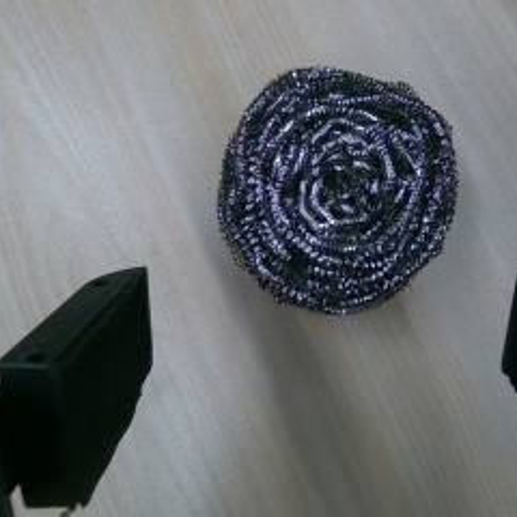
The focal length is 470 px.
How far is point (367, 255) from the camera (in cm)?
10.4
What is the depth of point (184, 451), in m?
0.143
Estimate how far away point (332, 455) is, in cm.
14.1
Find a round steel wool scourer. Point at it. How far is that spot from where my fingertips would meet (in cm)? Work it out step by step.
Where the fingertips would meet: at (318, 285), depth ≈ 11.2 cm
Round steel wool scourer: at (337, 188), depth ≈ 10.4 cm
Ahead = object depth - fingertip depth = 10.4 - 11.2 = -0.8 cm
Right of the fingertips ≈ 0.3 cm
Down from the fingertips ≈ -2.2 cm
Distance = √(ahead² + right² + down²) = √((-0.8)² + 0.3² + (-2.2)²) = 2.4 cm
